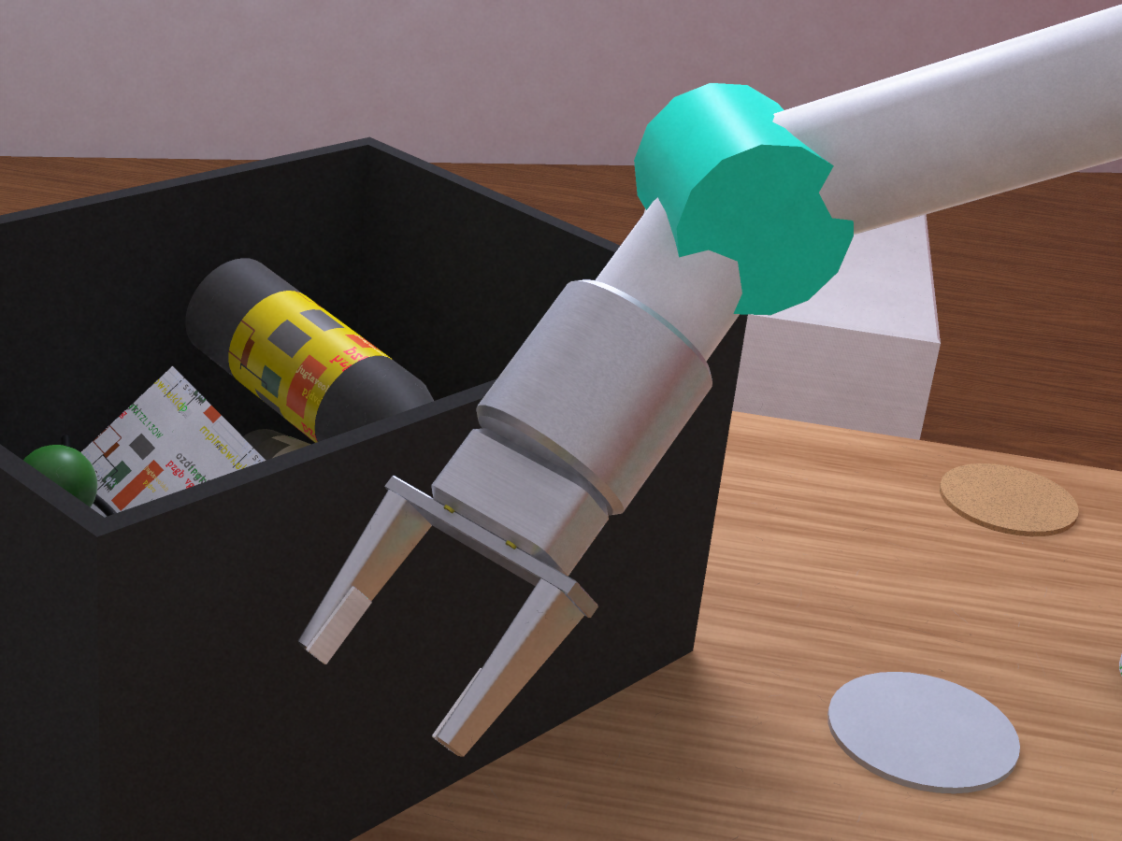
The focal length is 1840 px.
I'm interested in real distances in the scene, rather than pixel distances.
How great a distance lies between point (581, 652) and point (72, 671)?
0.317 metres

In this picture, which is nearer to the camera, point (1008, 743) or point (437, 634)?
point (437, 634)

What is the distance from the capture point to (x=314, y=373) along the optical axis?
0.960 m

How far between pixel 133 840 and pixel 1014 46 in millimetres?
478

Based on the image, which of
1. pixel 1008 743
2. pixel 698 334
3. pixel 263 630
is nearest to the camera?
pixel 698 334

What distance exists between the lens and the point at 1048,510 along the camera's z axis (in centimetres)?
125.2

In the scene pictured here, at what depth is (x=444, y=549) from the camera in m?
0.850

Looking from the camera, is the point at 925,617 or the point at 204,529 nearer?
the point at 204,529

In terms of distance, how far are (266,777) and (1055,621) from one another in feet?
1.763

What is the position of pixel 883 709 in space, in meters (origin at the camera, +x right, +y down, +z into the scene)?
(0.179, 0.161, 1.020)

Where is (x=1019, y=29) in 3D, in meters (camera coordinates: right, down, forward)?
(1.061, -0.906, 4.252)

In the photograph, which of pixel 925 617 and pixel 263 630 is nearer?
pixel 263 630

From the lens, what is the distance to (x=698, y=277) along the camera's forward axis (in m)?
0.711

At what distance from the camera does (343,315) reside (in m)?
1.163

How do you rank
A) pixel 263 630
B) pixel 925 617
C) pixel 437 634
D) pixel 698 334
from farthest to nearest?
pixel 925 617
pixel 437 634
pixel 263 630
pixel 698 334

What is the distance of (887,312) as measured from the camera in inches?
80.02

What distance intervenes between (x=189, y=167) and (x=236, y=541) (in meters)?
3.229

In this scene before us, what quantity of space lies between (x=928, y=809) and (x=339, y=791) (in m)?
0.309

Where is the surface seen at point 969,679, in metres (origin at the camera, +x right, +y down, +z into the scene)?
(0.236, 0.150, 1.063)

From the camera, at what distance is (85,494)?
0.898 metres

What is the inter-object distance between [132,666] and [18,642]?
6.1 cm

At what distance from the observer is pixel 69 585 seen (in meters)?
0.714

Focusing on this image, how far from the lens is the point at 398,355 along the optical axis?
1156mm
